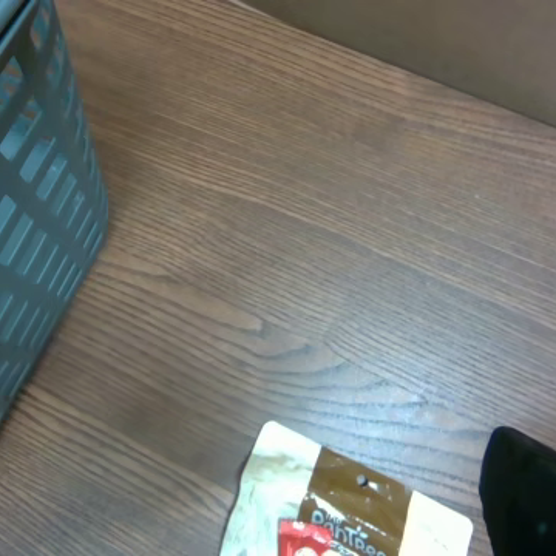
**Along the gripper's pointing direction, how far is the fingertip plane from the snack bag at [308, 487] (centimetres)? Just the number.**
17.9

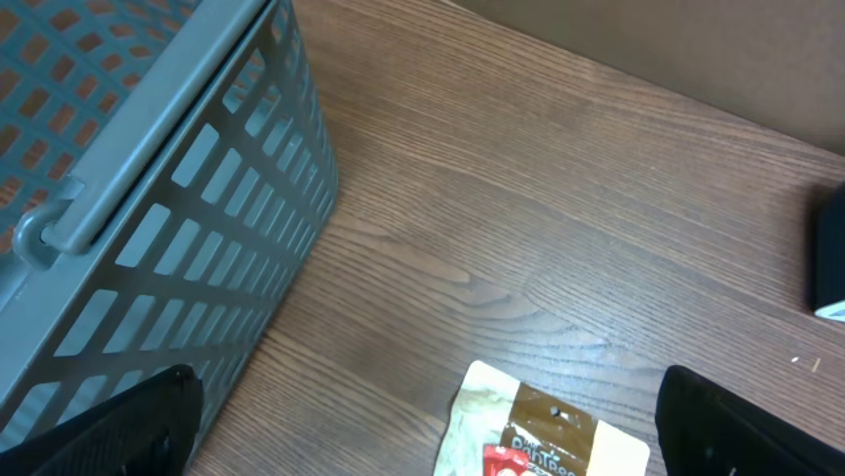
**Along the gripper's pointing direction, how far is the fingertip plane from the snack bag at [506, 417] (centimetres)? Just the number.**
17.9

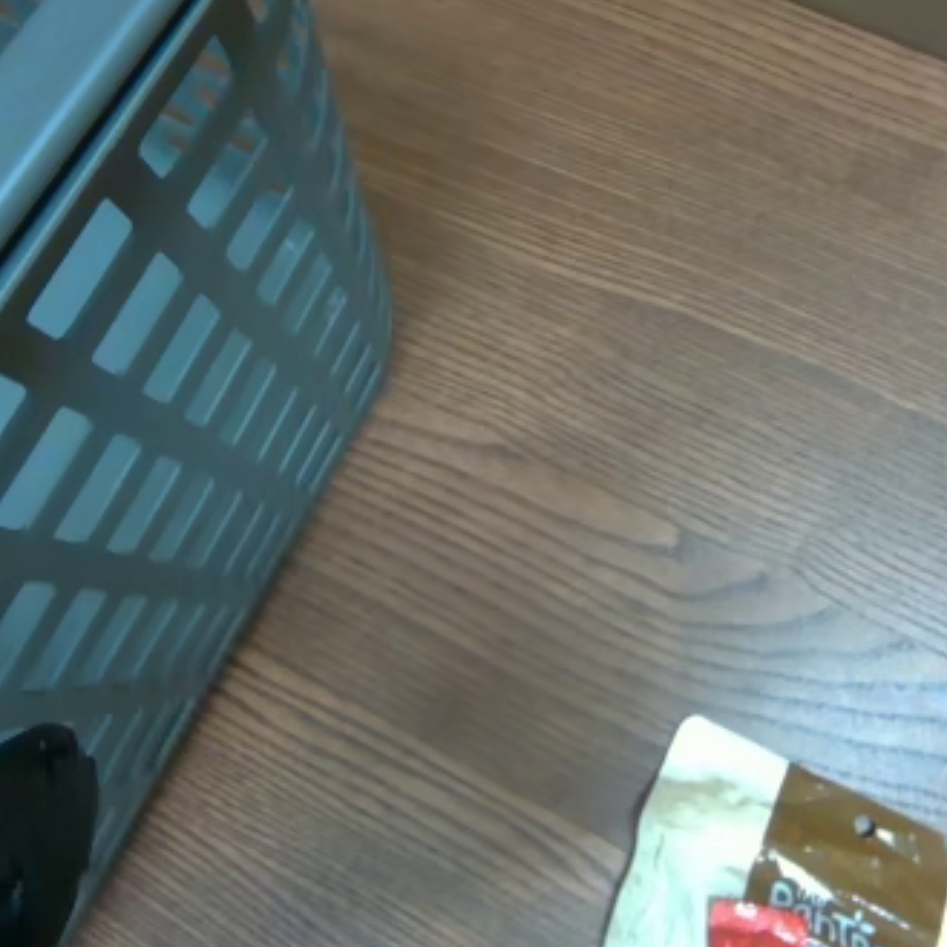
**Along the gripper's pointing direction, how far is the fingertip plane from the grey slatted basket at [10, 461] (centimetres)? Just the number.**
8.5

